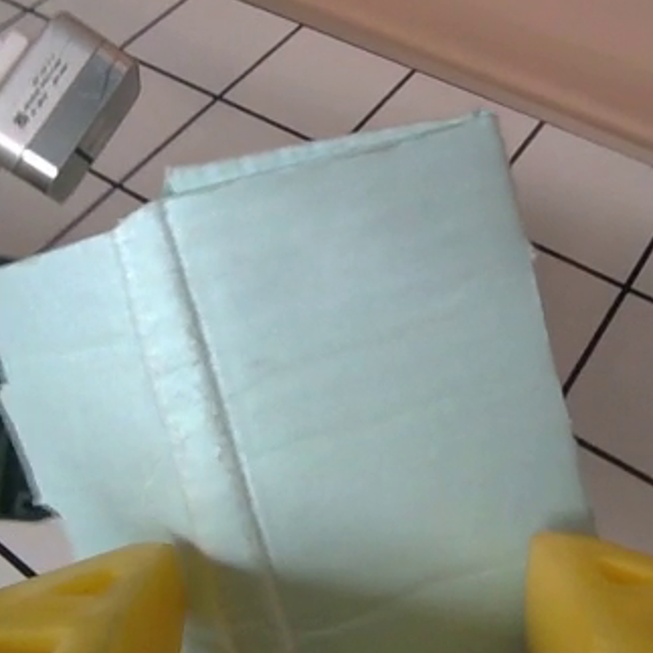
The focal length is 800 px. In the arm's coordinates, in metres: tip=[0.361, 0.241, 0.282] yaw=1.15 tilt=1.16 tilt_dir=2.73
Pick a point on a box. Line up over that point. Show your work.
Box: pixel (334, 340)
Going straight down, the gripper lands at: (350, 580)
Error right in the image ≈ -0.001 m
Error up in the image ≈ 0.016 m
Image right, in the arm's axes = (cos(yaw), sin(yaw)) = (cos(1.15), sin(1.15)) = (0.408, 0.913)
Image up, in the arm's axes = (-sin(yaw), cos(yaw)) = (-0.913, 0.408)
Move = error right × image right + error up × image up = -0.001 × (0.408, 0.913) + 0.016 × (-0.913, 0.408) = (-0.015, 0.006) m
Target = tip + move = (0.361, 0.241) + (-0.015, 0.006) = (0.346, 0.247) m
Distance to move = √((-0.015)² + 0.006²) = 0.016 m
Already lined up (within 0.02 m)? 0.016 < 0.02, so yes
